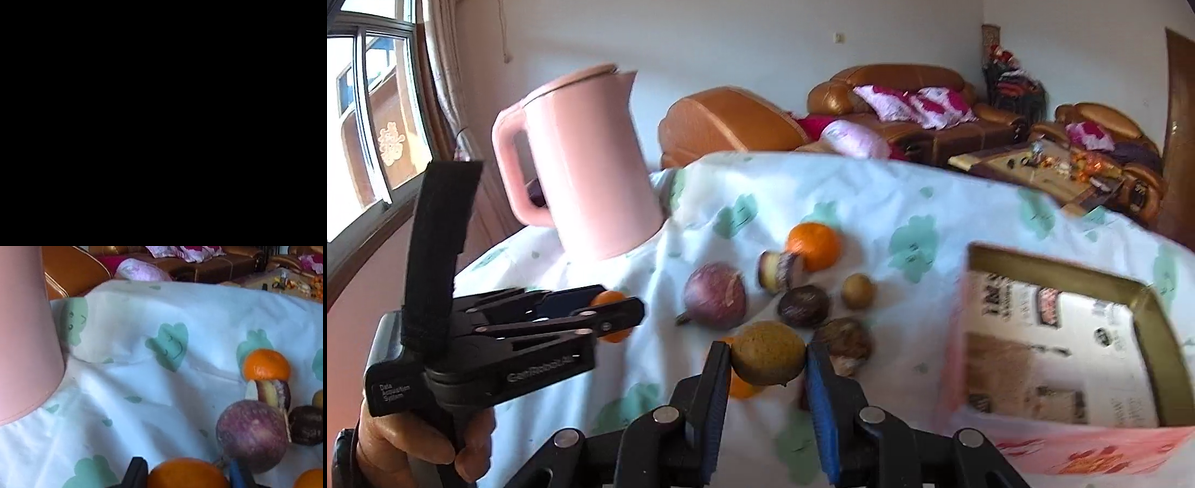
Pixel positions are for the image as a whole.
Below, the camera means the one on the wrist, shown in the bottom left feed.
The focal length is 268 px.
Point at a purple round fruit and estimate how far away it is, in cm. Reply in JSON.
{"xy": [252, 437], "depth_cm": 15.6}
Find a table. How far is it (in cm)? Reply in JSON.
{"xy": [151, 343], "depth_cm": 27.3}
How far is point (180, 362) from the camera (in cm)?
26.2
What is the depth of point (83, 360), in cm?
27.5
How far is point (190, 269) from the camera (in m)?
2.088
